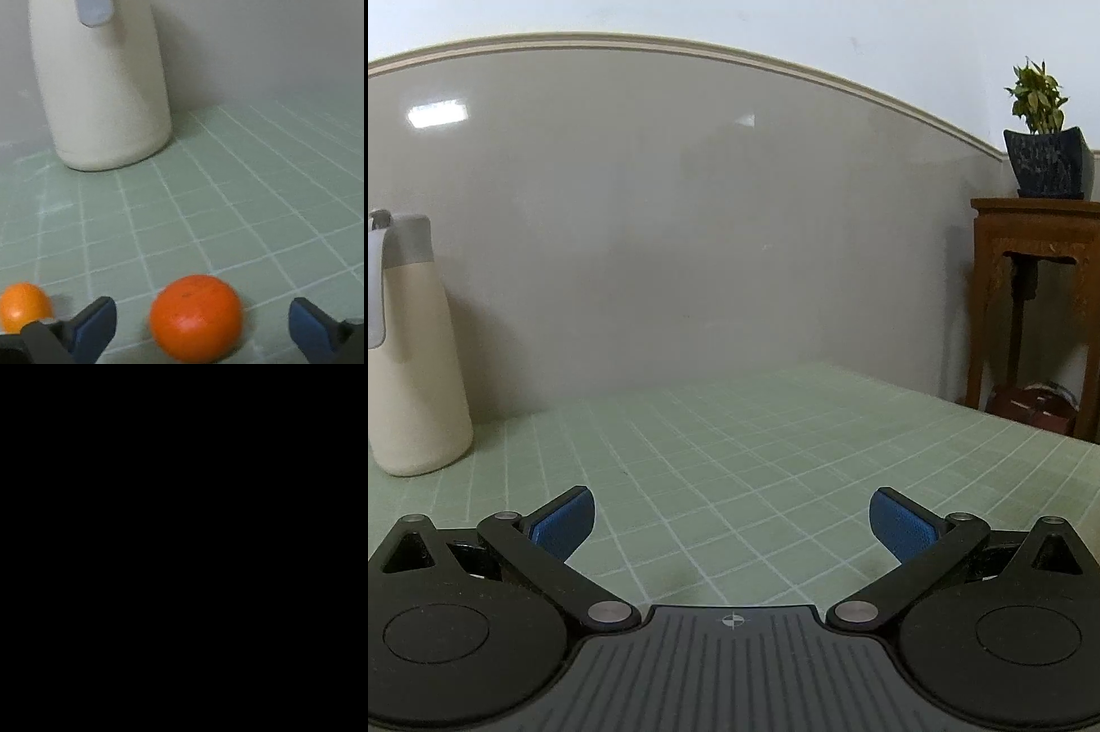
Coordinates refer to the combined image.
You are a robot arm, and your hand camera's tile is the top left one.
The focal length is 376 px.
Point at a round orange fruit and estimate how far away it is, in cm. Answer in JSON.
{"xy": [195, 318], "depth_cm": 14.7}
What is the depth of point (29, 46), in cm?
39.4
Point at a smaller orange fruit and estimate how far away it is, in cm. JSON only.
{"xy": [24, 306], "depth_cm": 16.9}
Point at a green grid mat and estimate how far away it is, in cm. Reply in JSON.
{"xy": [314, 216], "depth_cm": 25.1}
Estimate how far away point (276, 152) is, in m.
0.345
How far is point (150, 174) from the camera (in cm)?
33.4
